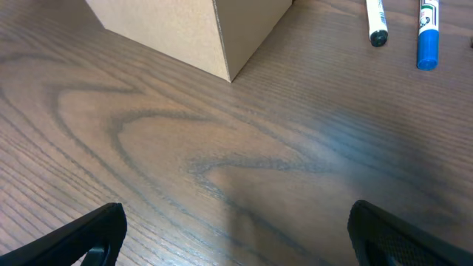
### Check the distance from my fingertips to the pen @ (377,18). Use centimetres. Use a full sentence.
The distance separating the pen @ (377,18) from the fingertips is 24.8 centimeters.

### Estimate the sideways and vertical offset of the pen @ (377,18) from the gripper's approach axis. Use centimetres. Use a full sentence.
To center the pen @ (377,18) on the tool axis, the gripper moves 14.1 centimeters right and 7.5 centimeters up.

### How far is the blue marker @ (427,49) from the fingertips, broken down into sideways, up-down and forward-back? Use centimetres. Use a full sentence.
Getting the fingertips onto the blue marker @ (427,49) requires moving 17.4 centimeters right, 5.0 centimeters up and 15.6 centimeters forward.

